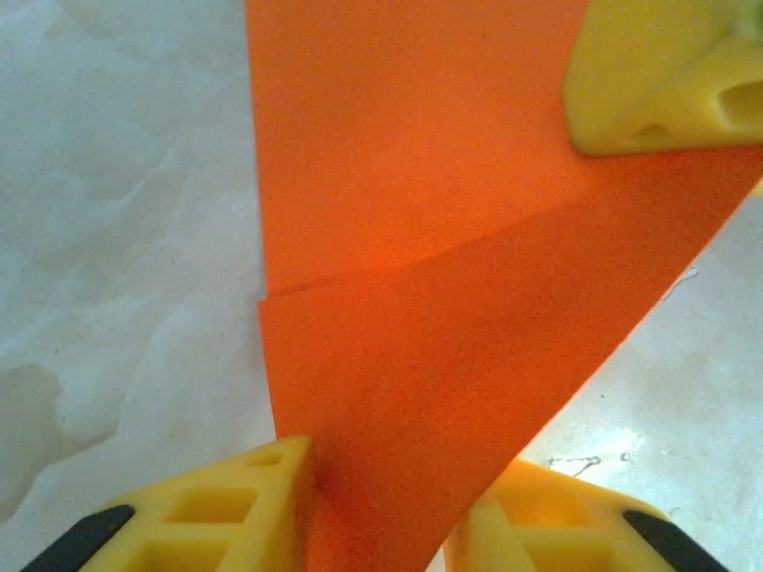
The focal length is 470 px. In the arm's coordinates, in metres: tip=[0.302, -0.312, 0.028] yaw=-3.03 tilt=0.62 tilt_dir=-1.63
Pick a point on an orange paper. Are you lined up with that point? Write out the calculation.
Orange paper: at (461, 265)
Where the gripper would land if it went straight down: (377, 461)
Error right in the image ≈ 0.016 m
Error up in the image ≈ 0.039 m
Image right, in the arm's axes = (cos(yaw), sin(yaw)) = (cos(-3.03), sin(-3.03)) = (-0.994, -0.111)
Image up, in the arm's axes = (-sin(yaw), cos(yaw)) = (0.111, -0.994)
Move = error right × image right + error up × image up = 0.016 × (-0.994, -0.111) + 0.039 × (0.111, -0.994) = (-0.012, -0.041) m
Target = tip + move = (0.302, -0.312) + (-0.012, -0.041) = (0.290, -0.353) m
Distance to move = √((-0.012)² + (-0.041)²) = 0.043 m
Lined up (within 0.02 m)? 0.043 ≥ 0.02, so no
